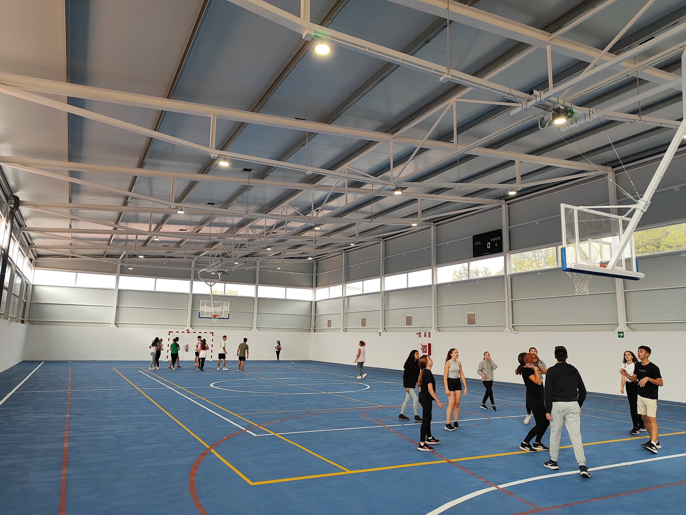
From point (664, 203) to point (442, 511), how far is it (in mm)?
17928

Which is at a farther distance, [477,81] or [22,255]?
[22,255]

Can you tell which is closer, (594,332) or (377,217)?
(594,332)

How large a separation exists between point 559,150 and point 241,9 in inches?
557

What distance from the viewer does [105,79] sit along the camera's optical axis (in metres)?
12.4

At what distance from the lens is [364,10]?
10195 mm

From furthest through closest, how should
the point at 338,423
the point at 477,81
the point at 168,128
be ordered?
the point at 168,128, the point at 338,423, the point at 477,81

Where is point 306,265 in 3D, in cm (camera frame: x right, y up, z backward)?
(-357, -74, -4528)

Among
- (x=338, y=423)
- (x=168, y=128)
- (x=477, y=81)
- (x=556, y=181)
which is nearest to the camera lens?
(x=477, y=81)

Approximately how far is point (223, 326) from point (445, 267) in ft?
70.7

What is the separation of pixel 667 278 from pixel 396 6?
1552cm

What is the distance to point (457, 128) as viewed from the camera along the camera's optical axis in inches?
653

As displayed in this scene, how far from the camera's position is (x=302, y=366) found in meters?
36.0

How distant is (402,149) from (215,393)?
39.4 ft

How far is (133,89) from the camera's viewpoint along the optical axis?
1288 cm

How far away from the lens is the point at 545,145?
18406mm

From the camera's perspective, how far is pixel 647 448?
386 inches

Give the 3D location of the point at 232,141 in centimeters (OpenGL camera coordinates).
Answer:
(-397, 417, -1664)

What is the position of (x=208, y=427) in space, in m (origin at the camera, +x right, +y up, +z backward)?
(-3.31, -4.18, -11.41)

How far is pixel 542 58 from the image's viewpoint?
12164mm

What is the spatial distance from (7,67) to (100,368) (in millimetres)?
21916

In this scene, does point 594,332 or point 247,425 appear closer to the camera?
point 247,425

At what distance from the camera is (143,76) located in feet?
40.3
